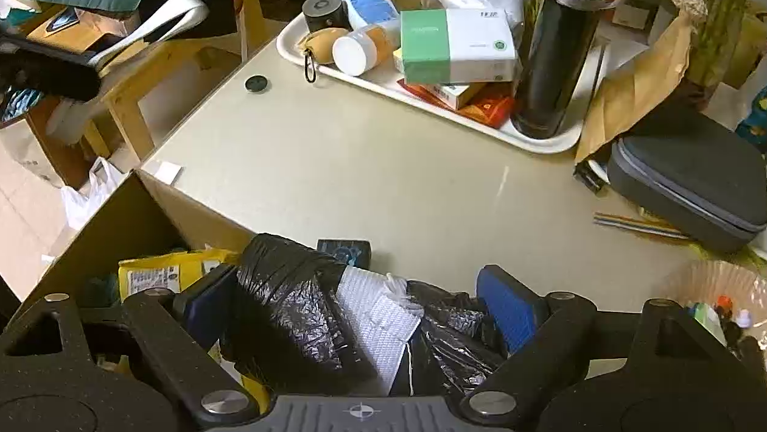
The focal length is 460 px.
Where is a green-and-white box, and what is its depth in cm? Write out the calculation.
Position in the image: (446, 46)
Edges: (401, 47), (513, 45)
Apparent size = √((513 − 401)² + (47 − 45)²) = 112 px
Physical size ≈ 12.9 cm
Distance = focal length × physical size / apparent size = 460 × 12.9 / 112 = 53.0 cm
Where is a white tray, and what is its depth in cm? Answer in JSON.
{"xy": [605, 56], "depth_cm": 59.9}
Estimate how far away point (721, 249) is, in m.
0.375
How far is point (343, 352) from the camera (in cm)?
10.8
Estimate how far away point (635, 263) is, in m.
0.417
